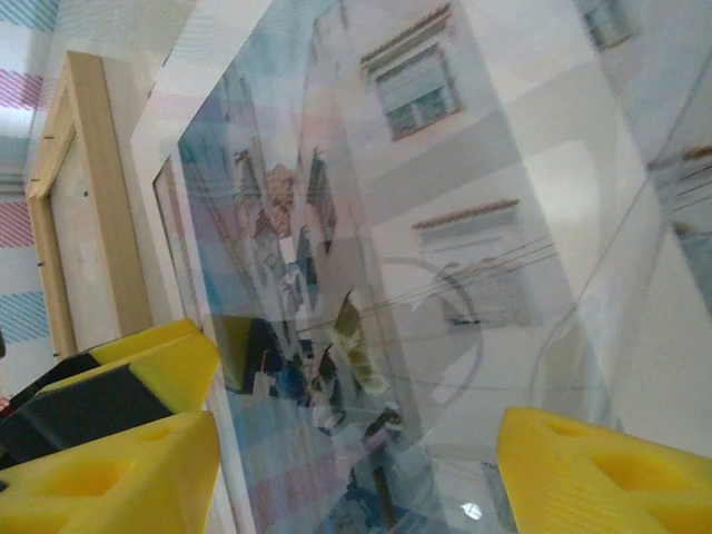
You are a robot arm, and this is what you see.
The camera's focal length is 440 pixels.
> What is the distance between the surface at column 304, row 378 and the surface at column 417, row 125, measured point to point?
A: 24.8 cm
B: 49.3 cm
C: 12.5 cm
C: 12.5 cm
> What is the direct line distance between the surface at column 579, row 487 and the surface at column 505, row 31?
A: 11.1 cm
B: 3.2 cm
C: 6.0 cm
A: 11.1 cm
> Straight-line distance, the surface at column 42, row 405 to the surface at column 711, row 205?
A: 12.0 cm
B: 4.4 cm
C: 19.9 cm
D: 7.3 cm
C: 19.9 cm
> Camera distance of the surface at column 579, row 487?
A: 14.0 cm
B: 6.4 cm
B: 6.4 cm
